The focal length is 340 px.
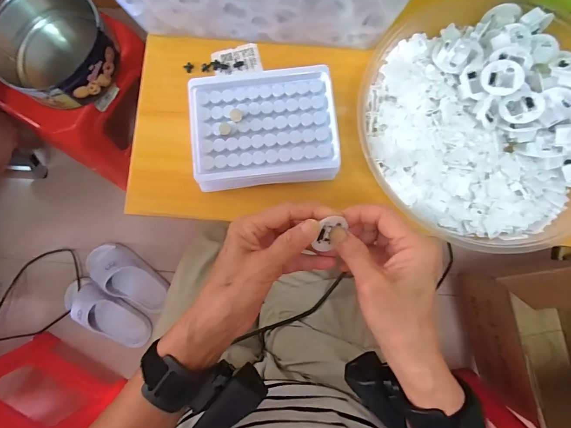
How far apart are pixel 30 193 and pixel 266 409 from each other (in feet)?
2.95

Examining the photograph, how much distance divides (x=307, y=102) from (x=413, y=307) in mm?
196

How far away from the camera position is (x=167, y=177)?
0.35 meters

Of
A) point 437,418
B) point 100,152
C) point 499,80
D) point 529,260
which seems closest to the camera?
point 437,418

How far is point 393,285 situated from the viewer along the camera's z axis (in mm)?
238

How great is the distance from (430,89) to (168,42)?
269 mm

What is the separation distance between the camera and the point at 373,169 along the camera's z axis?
30.1cm

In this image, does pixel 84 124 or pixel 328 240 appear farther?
pixel 84 124

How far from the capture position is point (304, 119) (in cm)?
31.2

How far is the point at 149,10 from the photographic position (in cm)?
31.6

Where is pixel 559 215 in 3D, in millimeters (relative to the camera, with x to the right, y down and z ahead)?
(245, 1, 316)

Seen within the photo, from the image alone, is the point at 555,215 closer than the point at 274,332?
Yes

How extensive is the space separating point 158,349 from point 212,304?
62 millimetres

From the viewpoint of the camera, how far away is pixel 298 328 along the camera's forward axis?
1.386 ft

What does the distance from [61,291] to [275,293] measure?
2.187 feet

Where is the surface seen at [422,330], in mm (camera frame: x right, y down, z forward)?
(93, 80, 237)

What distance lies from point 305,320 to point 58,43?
26.79 inches

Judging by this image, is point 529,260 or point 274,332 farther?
point 529,260

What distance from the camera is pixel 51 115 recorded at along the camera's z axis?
1.983 ft

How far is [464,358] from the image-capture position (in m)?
0.79

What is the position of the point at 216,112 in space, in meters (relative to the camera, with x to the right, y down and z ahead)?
(-0.064, -0.094, 0.314)

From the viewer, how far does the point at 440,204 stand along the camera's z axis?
1.047ft

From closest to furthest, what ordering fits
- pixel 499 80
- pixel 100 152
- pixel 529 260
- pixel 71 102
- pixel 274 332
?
pixel 499 80 < pixel 274 332 < pixel 71 102 < pixel 100 152 < pixel 529 260
